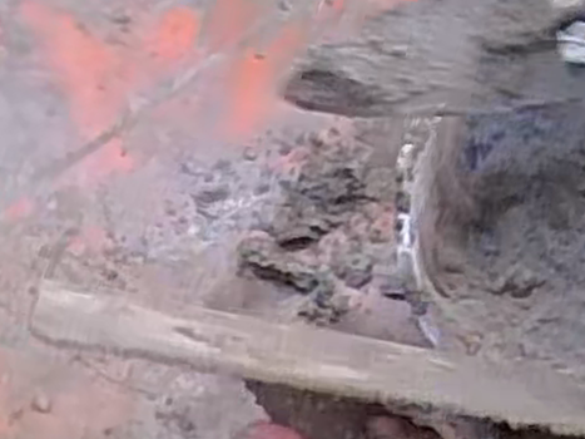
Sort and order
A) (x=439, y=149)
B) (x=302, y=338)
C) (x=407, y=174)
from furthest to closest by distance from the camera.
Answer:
(x=439, y=149) → (x=407, y=174) → (x=302, y=338)

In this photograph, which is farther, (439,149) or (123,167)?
(123,167)

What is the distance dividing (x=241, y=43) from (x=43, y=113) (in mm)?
202

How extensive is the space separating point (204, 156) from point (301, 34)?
0.178m

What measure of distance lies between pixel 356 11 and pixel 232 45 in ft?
0.449

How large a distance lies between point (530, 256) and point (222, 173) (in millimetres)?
296

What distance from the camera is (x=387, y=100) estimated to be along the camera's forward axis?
0.562 metres

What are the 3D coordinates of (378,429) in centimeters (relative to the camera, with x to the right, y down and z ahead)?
(4.1, 10.1, 47.8)

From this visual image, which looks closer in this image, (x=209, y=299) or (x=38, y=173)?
(x=209, y=299)

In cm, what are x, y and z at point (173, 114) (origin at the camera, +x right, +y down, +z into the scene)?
(-11.2, -10.0, 98.6)

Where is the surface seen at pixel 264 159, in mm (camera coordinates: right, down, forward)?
(-25, -55, 947)

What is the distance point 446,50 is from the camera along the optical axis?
0.566 m

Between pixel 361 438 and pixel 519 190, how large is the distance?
0.417 meters

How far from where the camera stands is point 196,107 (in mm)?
991

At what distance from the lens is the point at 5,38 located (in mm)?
1050

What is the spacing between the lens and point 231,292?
0.868 meters

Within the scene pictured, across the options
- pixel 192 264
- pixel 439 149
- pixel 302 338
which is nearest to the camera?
pixel 302 338

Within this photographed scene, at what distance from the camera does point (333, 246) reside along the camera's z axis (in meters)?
0.891

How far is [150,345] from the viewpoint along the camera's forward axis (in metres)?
0.410

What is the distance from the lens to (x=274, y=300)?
2.837ft

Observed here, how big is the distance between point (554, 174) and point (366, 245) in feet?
0.577

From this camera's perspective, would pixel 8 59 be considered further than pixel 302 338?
Yes

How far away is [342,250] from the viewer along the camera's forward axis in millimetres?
886
